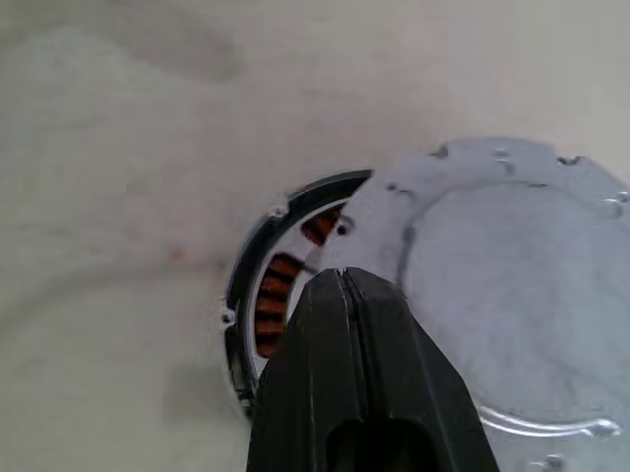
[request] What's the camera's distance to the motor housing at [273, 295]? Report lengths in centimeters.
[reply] 11.9 cm
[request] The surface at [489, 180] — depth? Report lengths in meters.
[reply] 0.116 m
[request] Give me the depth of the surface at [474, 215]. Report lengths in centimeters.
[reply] 11.1 cm
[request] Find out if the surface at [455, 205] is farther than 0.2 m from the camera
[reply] no
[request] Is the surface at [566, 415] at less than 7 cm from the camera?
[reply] no
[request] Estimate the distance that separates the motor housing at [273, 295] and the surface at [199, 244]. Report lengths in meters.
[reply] 0.035 m
